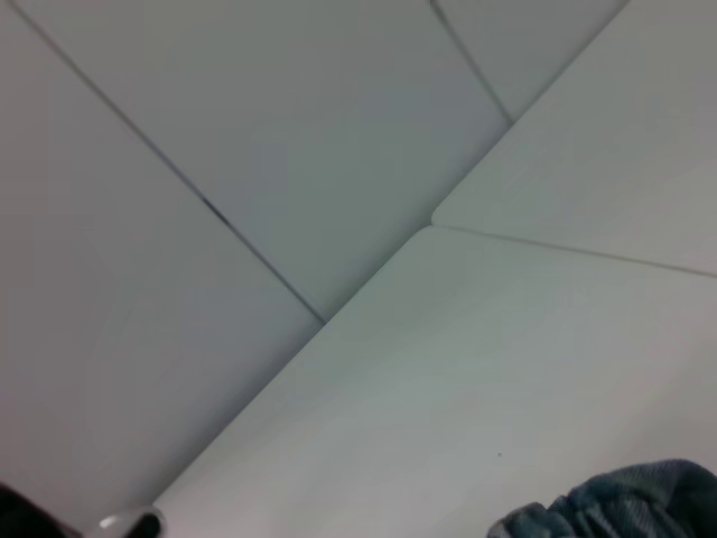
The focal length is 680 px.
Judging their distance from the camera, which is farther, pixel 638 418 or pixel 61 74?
pixel 61 74

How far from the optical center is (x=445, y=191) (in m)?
0.94

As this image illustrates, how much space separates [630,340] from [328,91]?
1.566 feet

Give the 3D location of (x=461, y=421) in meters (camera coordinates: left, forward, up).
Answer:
(-0.082, 0.585, -0.130)

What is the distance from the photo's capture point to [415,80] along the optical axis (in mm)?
879

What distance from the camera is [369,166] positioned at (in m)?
0.88

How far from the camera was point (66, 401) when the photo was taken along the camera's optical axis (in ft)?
2.56

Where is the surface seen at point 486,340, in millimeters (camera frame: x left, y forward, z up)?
(-115, 645, -66)

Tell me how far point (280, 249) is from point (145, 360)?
0.21 meters

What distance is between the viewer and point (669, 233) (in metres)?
0.59

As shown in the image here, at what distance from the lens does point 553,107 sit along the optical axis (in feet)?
3.01

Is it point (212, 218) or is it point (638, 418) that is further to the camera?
point (212, 218)

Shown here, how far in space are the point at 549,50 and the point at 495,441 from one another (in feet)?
2.06

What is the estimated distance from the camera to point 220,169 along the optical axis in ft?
2.61

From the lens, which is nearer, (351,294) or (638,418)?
(638,418)

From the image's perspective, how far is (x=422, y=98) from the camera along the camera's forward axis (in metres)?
0.89

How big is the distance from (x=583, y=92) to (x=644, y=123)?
16.7cm
